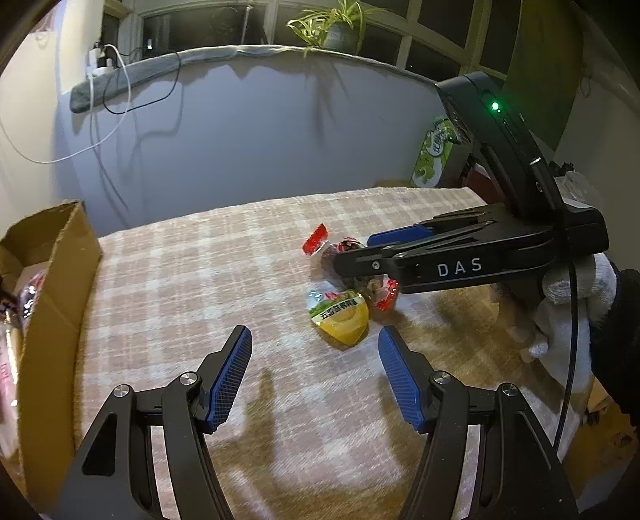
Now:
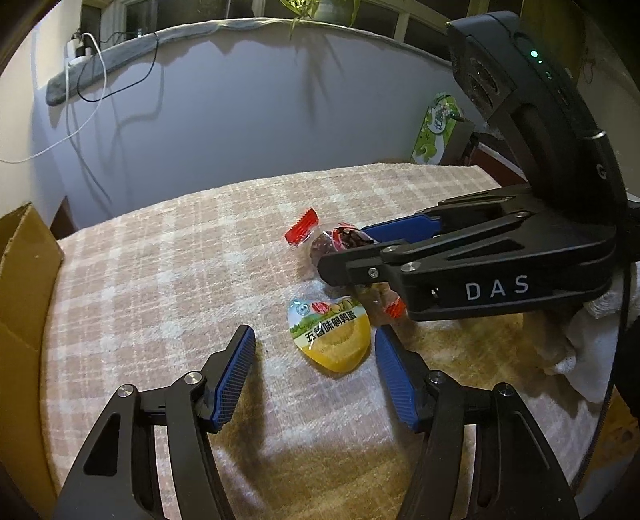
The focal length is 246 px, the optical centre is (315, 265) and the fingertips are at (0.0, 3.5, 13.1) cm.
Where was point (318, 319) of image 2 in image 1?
[330, 303]
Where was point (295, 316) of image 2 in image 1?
[313, 301]
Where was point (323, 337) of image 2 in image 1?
[334, 316]
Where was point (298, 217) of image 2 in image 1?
[311, 231]
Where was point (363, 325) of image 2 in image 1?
[362, 310]
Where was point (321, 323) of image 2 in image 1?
[331, 306]
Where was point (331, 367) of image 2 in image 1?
[339, 337]
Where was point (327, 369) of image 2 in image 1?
[336, 340]
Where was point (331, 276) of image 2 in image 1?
[343, 269]
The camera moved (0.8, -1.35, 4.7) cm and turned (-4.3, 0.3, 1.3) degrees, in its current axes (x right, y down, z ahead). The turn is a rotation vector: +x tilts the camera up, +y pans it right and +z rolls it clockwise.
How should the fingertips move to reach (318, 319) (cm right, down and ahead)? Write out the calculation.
Same point in image 1: (330, 303)
Lens distortion: small
Without the rotation = (330, 303) rotated by (4.3, -0.3, -1.3) degrees = (329, 284)
Disparity in y = 284 - 319 = -35 px
Pixels from centre = 284 - 265 = 19 px
Depth = (focal length * move down - pixels from centre * move ahead) / disparity = (246 * (-1.35) - 19 * 4.7) / (-35) = (-332.1 - 89.3) / (-35) = -421.4 / (-35) = 12.0 cm
Right of the camera = (x - centre x) * depth / focal length = (318 - 315) * 12.0 / 246 = 0.1 cm
Down from the camera = (y - centre y) * depth / focal length = (319 - 265) * 12.0 / 246 = 2.6 cm
Offset = (right, down, depth) - fingertips = (0.1, 2.6, 12.0) - (0.0, 3.5, 13.1) = (0.1, -0.9, -1.1) cm
Would closing now pinch that exact spot? maybe
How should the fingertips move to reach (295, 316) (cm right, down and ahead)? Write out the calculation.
Same point in image 1: (313, 301)
Lens distortion: small
Without the rotation = (313, 301) rotated by (4.3, -0.3, -1.3) degrees = (312, 282)
Disparity in y = 282 - 316 = -34 px
Pixels from centre = 282 - 265 = 17 px
Depth = (focal length * move down - pixels from centre * move ahead) / disparity = (246 * (-1.35) - 17 * 4.7) / (-34) = (-332.1 - 79.9) / (-34) = -412 / (-34) = 12.1 cm
Right of the camera = (x - centre x) * depth / focal length = (295 - 315) * 12.1 / 246 = -1.0 cm
Down from the camera = (y - centre y) * depth / focal length = (316 - 265) * 12.1 / 246 = 2.5 cm
Offset = (right, down, depth) - fingertips = (-1.0, 2.5, 12.1) - (0.0, 3.5, 13.1) = (-1.0, -1.0, -1.0) cm
Would closing now pinch that exact spot? maybe
